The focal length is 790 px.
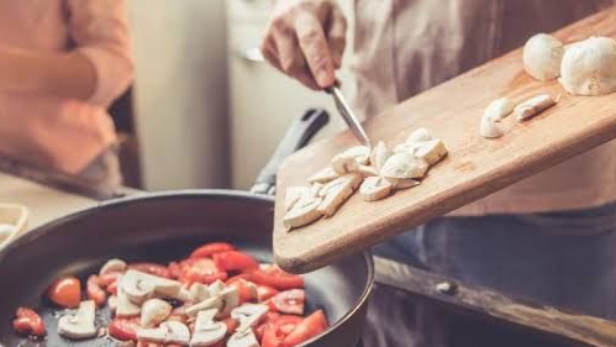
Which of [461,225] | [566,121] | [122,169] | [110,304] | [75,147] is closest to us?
[566,121]

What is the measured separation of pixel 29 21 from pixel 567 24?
98cm

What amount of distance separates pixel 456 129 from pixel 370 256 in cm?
17

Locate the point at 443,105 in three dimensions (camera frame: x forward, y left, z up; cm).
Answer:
(92, -16, 8)

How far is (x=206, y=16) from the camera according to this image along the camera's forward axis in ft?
9.62

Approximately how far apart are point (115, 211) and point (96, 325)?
0.20 meters

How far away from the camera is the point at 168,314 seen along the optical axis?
86 centimetres

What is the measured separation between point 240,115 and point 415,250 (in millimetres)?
1843

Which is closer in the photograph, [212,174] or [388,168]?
[388,168]

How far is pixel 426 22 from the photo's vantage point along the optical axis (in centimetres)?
114

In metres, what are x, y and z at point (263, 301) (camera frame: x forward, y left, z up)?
(0.92, 0.05, -0.15)

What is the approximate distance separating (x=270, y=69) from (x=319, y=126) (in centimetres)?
178

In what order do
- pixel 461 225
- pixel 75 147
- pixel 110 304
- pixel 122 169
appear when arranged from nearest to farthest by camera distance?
pixel 110 304 → pixel 461 225 → pixel 75 147 → pixel 122 169

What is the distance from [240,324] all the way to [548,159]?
1.18ft

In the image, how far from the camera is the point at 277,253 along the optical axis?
2.49 feet

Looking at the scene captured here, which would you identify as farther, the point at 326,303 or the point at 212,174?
the point at 212,174

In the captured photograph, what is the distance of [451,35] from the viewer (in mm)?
1125

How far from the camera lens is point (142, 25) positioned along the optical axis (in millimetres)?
2708

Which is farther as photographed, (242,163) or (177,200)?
(242,163)

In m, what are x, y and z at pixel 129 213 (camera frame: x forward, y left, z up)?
(1.04, 0.24, -0.05)

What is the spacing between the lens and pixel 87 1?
148 cm

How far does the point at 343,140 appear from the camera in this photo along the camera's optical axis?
3.17 ft

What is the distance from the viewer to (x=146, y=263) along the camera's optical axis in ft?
3.37
